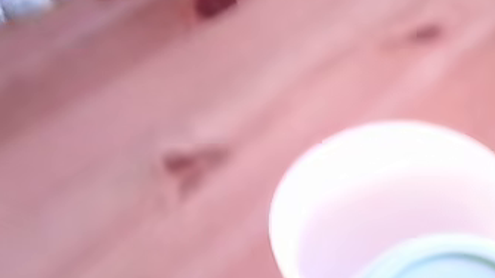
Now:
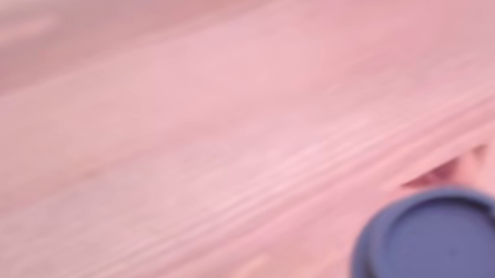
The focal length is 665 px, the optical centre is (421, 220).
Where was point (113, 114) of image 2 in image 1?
out of view
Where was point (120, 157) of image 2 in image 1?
out of view
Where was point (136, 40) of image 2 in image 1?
out of view
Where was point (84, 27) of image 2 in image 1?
out of view
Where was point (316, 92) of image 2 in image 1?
out of view
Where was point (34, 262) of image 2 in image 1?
out of view
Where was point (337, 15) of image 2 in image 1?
out of view
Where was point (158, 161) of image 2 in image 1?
out of view
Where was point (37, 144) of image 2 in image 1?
out of view
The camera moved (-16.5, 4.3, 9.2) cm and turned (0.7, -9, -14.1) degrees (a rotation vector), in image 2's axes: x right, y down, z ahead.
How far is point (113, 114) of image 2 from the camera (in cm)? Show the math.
Match in image 1: out of view, so can't triangulate
Estimated depth ≈ 19.2 cm
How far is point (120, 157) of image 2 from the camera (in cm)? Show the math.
Match in image 1: out of view, so can't triangulate
Estimated depth ≈ 18.2 cm
